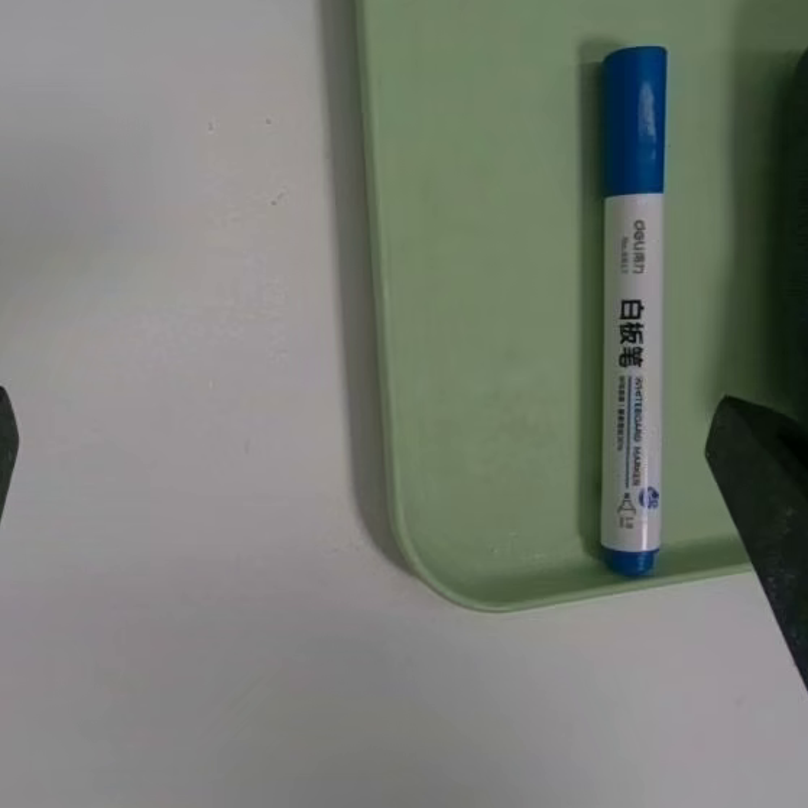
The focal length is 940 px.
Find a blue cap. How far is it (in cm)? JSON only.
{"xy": [632, 88], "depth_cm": 24.5}
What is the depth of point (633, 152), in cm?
24.8
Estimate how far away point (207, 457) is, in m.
0.250
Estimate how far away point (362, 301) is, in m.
0.254
